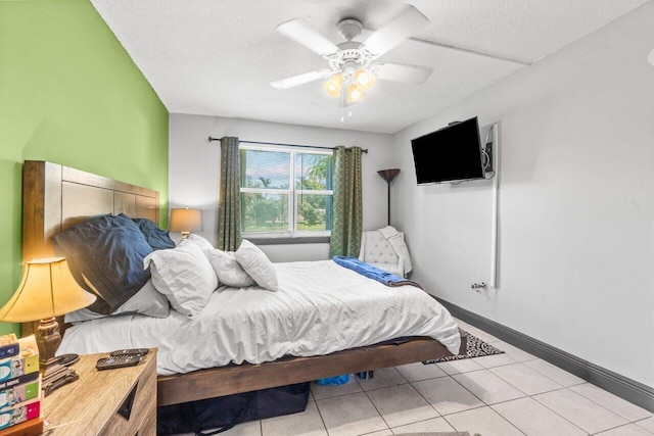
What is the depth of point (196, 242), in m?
2.618
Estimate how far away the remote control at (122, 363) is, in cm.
122.1
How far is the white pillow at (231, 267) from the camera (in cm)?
218.9
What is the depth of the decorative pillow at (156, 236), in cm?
231.1
